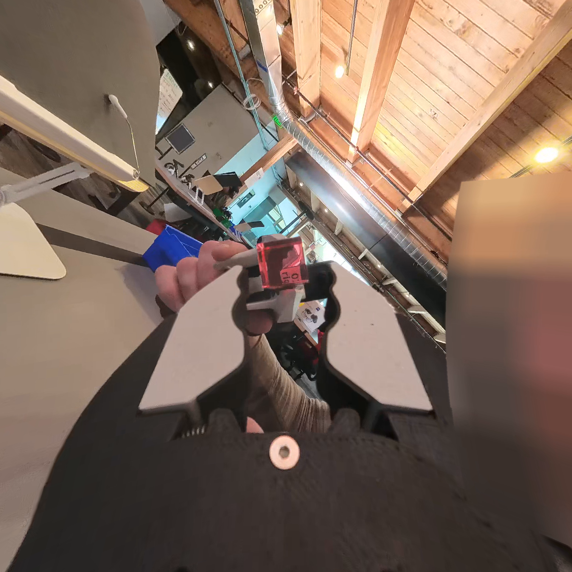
### Which is closer to the camera if you compare point column 490, row 81 and point column 324, row 171?
point column 490, row 81

### Point column 162, row 143 is it farther from camera than point column 503, row 150?
yes

### Camera distance of point column 284, row 261 (centimetres)?
approx. 13 cm

### Estimate the distance between the camera and point column 424, row 20. I need it in centimetres.
approx. 222 cm

